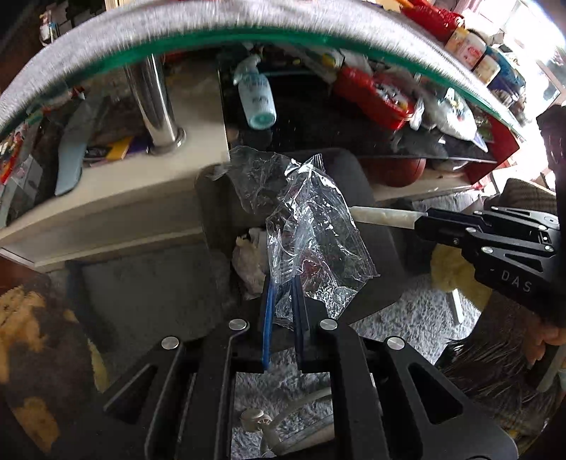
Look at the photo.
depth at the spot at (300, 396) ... 335 millimeters
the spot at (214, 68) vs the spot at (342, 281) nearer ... the spot at (342, 281)
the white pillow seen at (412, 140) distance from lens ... white pillow not visible
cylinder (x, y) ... (154, 106)
